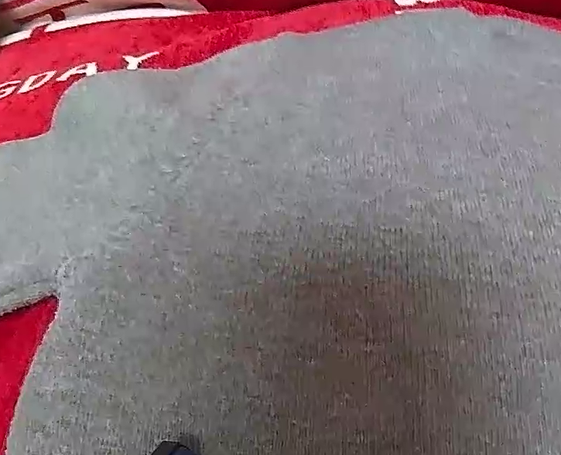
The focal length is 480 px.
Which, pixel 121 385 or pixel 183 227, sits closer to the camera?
pixel 121 385

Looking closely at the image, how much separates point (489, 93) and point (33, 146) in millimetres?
247

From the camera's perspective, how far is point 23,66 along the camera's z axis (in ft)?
1.164

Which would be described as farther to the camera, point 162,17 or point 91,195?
point 162,17

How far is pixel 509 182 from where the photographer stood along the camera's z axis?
155mm

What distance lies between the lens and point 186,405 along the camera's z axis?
0.389ft

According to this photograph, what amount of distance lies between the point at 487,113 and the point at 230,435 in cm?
16.0

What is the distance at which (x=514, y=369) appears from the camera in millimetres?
108

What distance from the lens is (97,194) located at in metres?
0.197

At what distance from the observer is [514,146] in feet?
0.553

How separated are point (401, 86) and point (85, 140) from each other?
15.6 cm

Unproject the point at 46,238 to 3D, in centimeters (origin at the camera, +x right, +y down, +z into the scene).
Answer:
(-10.2, 0.1, 19.0)

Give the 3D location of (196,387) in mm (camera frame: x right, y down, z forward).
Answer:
(-24, 41, 122)

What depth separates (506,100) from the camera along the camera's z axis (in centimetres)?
19.2

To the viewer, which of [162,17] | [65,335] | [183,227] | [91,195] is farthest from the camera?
[162,17]

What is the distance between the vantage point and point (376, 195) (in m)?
0.159

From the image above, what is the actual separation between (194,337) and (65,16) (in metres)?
0.437

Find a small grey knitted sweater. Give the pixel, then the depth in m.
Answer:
(407, 216), 0.150 m
